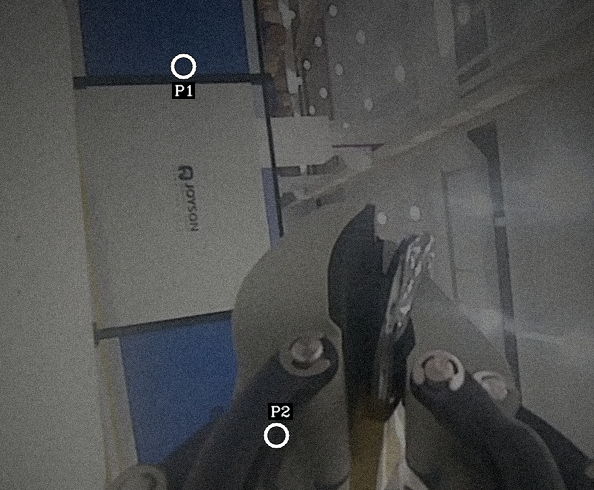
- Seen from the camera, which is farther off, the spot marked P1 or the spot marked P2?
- the spot marked P1
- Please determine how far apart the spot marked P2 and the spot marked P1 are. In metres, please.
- 3.29 m
